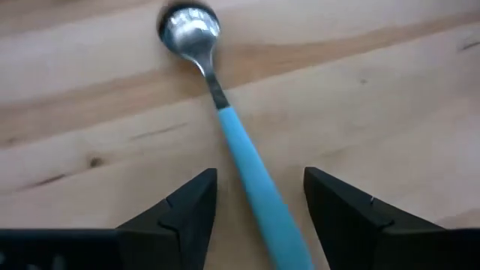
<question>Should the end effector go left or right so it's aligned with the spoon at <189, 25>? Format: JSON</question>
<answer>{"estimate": "left"}</answer>
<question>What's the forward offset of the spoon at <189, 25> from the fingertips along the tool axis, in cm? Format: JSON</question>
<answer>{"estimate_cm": 2.3}</answer>
